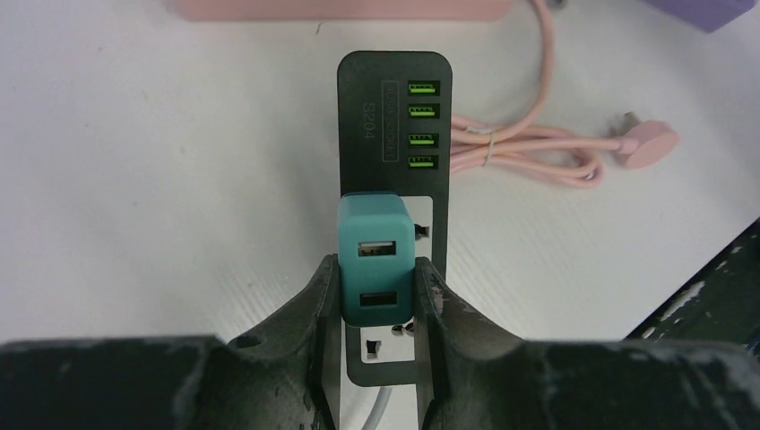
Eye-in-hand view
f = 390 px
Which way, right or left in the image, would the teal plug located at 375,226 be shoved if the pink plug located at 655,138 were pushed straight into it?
left
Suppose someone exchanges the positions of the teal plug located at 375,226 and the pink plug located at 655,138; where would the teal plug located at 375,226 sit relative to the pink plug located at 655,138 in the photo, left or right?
right
